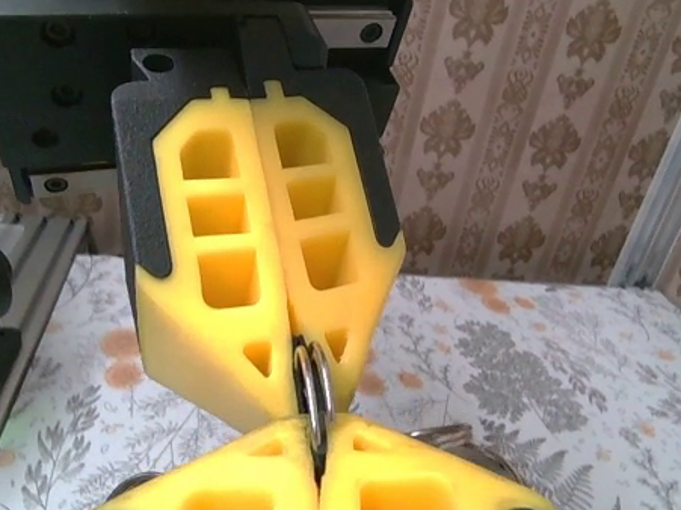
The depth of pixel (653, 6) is 66.8 cm.
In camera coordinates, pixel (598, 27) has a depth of 66.9 cm.
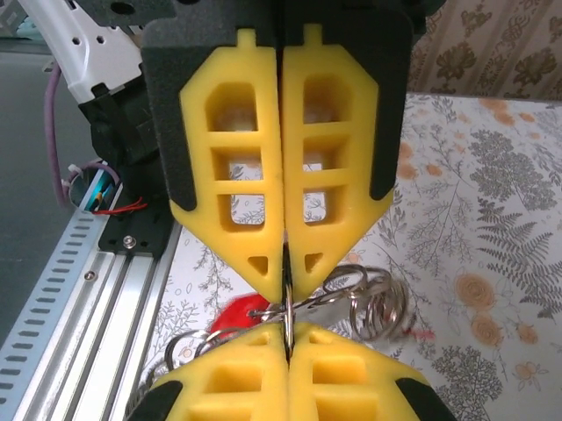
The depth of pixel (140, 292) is 34.5 cm.
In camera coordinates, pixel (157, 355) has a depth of 30.8 cm.
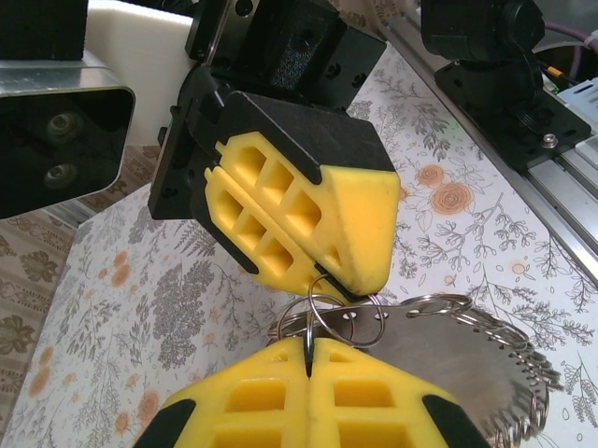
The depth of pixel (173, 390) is 39.7 cm.
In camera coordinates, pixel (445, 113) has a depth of 43.3 cm.
